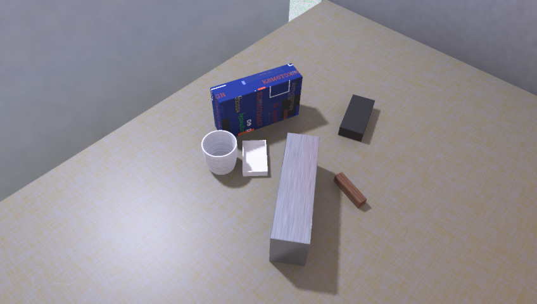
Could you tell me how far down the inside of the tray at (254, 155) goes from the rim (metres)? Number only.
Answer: 0.011
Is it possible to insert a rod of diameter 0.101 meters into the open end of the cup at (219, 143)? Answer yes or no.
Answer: no
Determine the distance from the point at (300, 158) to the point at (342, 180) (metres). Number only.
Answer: 0.099
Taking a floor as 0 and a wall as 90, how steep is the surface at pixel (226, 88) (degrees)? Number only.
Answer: 0
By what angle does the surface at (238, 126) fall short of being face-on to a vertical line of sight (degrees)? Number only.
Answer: 90
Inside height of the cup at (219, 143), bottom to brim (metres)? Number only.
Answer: 0.050
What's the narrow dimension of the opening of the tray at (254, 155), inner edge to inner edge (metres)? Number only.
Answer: 0.041
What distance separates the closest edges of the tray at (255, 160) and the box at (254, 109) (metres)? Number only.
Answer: 0.025
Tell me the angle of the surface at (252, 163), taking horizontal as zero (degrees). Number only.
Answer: 0
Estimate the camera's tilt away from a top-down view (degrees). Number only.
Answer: 39
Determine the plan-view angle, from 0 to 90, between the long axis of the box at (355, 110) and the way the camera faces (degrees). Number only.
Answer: 21
